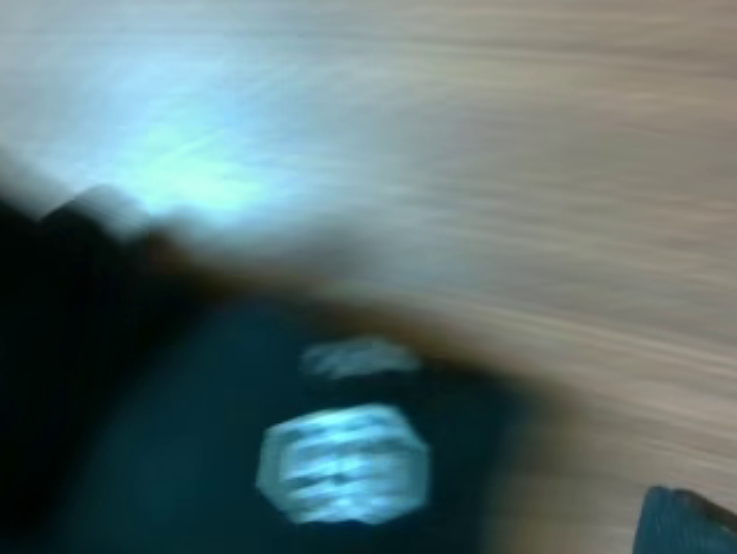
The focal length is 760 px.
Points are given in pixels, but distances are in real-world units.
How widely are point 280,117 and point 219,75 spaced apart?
0.027 metres

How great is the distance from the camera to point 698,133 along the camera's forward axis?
19.0 centimetres

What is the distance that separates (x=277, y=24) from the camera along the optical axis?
23.0 centimetres

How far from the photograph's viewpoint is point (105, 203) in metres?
0.250

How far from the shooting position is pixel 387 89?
0.217 m

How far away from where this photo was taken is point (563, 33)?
7.94 inches

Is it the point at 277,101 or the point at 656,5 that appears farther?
the point at 277,101

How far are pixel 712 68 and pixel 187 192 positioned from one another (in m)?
0.152

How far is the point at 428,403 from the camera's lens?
0.622 feet

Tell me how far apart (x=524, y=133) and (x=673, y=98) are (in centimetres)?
3.6

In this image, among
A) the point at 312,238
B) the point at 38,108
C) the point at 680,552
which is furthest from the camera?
the point at 38,108

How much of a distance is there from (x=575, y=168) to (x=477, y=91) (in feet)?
0.111

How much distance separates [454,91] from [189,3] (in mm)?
96

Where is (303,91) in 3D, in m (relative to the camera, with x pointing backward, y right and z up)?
(-0.226, -0.020, 0.056)

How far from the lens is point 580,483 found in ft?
0.646

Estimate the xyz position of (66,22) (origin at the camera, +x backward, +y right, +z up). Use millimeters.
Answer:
(-259, -109, 92)

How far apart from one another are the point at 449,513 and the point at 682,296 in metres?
0.077

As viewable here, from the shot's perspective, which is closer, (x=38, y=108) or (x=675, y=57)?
(x=675, y=57)

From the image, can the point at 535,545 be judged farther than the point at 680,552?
Yes

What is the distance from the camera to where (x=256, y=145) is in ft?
0.758

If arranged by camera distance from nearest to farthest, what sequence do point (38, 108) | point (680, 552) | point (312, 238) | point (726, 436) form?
point (680, 552) → point (726, 436) → point (312, 238) → point (38, 108)

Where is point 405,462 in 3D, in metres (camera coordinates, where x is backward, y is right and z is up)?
(-0.184, 0.008, -0.044)

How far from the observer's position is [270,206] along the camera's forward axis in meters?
0.229
